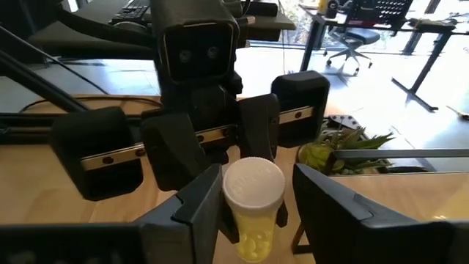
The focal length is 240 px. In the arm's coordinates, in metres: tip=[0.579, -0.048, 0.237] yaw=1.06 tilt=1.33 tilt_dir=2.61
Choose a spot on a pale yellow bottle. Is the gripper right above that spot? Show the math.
Pale yellow bottle: pixel (254, 184)
Where the gripper would land: (262, 173)
Gap right in the image: about -0.005 m
Gap up in the image: about -0.013 m
Image right, in the arm's axes = (cos(yaw), sin(yaw)) = (cos(1.06), sin(1.06)) = (0.489, 0.872)
Image up, in the arm's axes = (-sin(yaw), cos(yaw)) = (-0.872, 0.489)
Move = gap right * image right + gap up * image up = -0.005 * (0.489, 0.872) + (-0.013) * (-0.872, 0.489) = (0.009, -0.011) m
New position = tip + move = (0.579, -0.048) + (0.009, -0.011) = (0.588, -0.059) m
Distance to move = sqrt(0.009^2 + (-0.011)^2) = 0.014 m
Lined up (within 0.02 m)? 0.014 < 0.02, so yes
